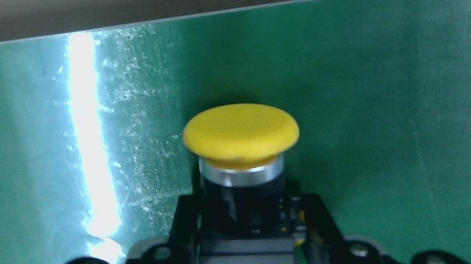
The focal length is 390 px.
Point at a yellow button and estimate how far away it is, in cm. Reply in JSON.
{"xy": [239, 136], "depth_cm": 13.2}
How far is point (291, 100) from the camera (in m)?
0.15
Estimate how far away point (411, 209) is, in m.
0.16
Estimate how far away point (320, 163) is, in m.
0.15
